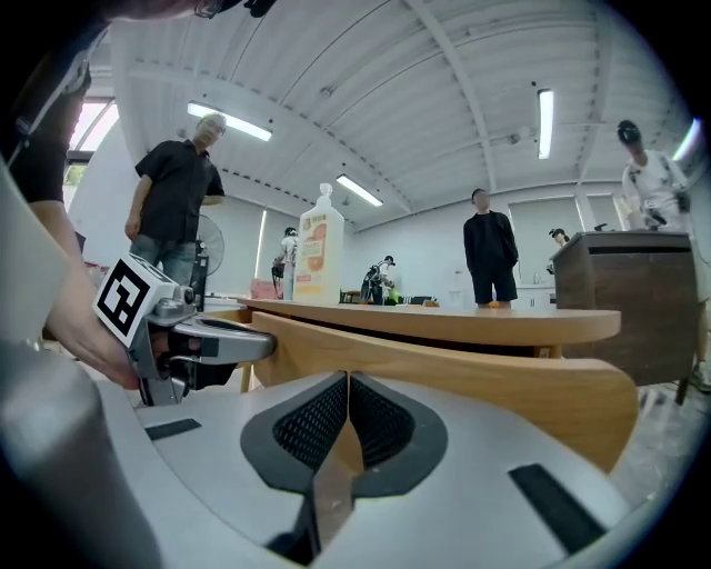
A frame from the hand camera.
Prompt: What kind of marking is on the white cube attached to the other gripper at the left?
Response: It has a black and white square marker pattern, like a fiducial tag.

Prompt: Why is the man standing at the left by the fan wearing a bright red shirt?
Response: His shirt isn't bright red; it's black.

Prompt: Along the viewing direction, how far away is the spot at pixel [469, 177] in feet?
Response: 8.3 ft

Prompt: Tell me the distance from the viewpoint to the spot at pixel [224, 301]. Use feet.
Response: 9.1 ft

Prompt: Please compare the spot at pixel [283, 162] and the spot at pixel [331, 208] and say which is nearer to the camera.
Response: The spot at pixel [331, 208]

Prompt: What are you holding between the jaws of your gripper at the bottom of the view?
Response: I don't appear to be holding anything, as the jaw tips are closed together with no object between them.

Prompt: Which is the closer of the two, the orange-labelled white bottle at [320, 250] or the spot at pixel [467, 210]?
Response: The orange-labelled white bottle at [320, 250]

